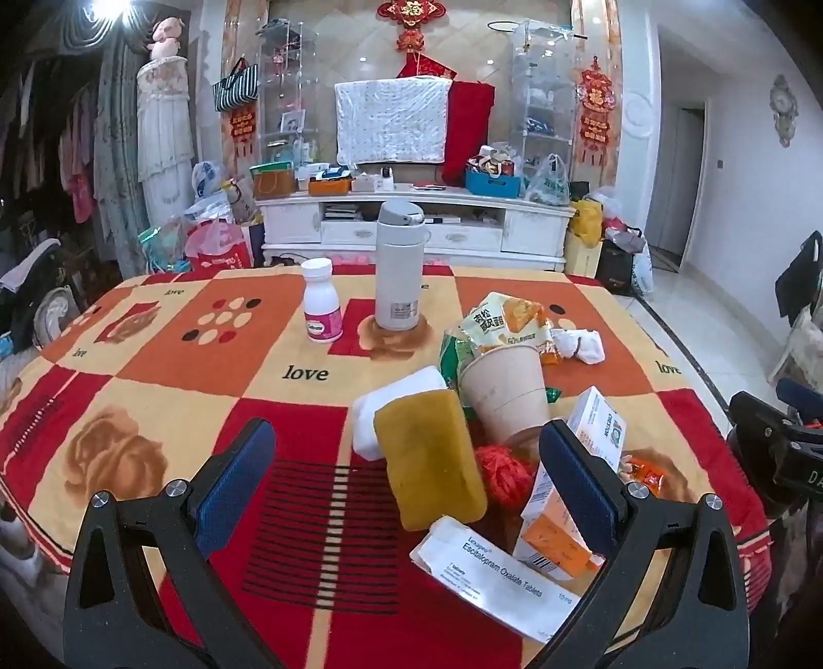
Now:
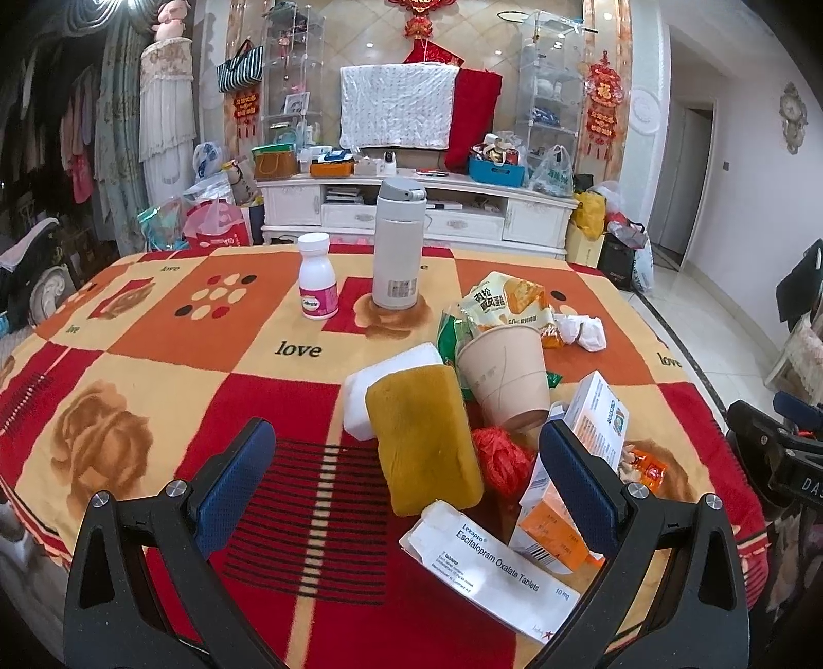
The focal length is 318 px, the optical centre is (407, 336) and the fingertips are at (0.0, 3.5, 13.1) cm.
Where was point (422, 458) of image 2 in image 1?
[428, 476]
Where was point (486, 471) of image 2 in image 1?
[490, 487]
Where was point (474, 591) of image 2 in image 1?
[481, 599]
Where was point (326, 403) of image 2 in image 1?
[335, 425]
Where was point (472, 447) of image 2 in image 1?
[476, 465]
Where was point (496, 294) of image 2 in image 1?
[495, 315]
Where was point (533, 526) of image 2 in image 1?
[534, 537]
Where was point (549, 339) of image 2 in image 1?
[547, 356]
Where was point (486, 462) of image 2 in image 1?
[490, 478]
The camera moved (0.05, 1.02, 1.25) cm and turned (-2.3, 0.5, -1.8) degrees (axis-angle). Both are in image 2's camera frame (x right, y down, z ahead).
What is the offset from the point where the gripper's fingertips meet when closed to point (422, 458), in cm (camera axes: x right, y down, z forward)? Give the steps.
In image 1: (428, 476)
Lens distortion: small
With the camera's turn undone = (428, 476) rotated by (2.3, -0.5, 1.8) degrees = (421, 461)
Disparity in y = 461 - 458 = 3 px, too small to triangulate
Estimated depth ≈ 19.2 cm
Right of the camera ≈ 0.9 cm
Down from the camera ≈ 7.8 cm
From the fingertips = (right, down, depth) - fingertips = (0.9, 7.8, 19.2) - (0.0, 3.5, 13.1) = (0.9, 4.3, 6.1) cm
Is that point where the fingertips would close? no
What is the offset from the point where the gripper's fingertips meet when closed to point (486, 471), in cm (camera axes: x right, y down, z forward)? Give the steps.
In image 1: (490, 487)
Lens distortion: too large to triangulate
Estimated depth ≈ 20.1 cm
Right of the camera ≈ 5.5 cm
Down from the camera ≈ 9.4 cm
From the fingertips = (right, down, depth) - fingertips = (5.5, 9.4, 20.1) - (0.0, 3.5, 13.1) = (5.5, 5.9, 7.0) cm
Is that point where the fingertips would close? no
